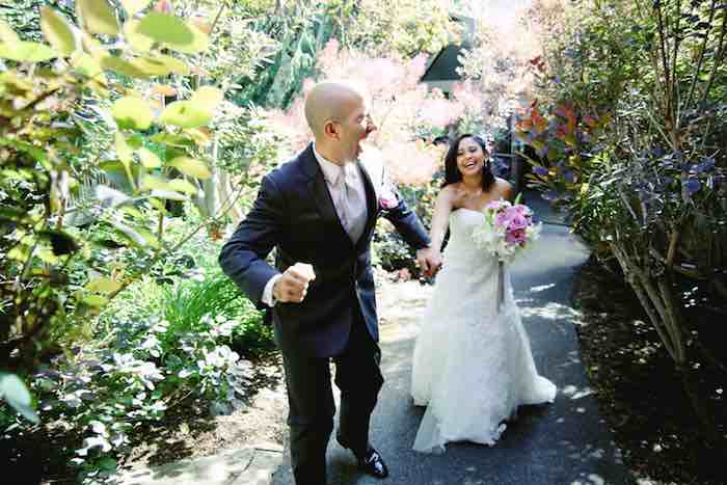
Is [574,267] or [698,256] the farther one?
[574,267]

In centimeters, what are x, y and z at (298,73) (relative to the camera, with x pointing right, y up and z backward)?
(-117, 305, -952)

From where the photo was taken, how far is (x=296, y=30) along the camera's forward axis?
32.3 feet

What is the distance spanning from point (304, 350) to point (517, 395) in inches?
77.4

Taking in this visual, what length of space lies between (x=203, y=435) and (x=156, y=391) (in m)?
0.49

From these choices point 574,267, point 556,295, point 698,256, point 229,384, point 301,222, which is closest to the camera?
point 301,222

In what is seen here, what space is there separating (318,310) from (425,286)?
17.5 ft

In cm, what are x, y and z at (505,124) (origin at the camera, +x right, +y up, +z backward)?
(303, 253, -1132)

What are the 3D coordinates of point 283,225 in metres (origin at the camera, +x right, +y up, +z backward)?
(-0.36, 0.07, -2.38)

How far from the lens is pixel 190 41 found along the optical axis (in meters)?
0.64

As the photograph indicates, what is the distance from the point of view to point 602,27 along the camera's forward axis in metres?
4.09

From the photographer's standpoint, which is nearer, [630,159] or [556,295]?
[630,159]

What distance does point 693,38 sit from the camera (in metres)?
3.41

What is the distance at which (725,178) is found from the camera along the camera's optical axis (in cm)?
246

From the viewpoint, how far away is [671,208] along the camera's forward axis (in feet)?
9.00

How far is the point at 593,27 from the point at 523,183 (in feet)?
40.0

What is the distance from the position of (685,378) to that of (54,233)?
3.60 m

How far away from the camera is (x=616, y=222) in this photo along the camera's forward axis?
3.03 meters

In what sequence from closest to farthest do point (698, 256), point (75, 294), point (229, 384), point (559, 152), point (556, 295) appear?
point (75, 294) < point (698, 256) < point (229, 384) < point (559, 152) < point (556, 295)

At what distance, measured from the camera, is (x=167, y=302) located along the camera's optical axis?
427cm

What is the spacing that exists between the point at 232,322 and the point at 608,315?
14.0 ft

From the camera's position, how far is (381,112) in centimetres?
729

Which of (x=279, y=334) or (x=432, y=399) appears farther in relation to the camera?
(x=432, y=399)
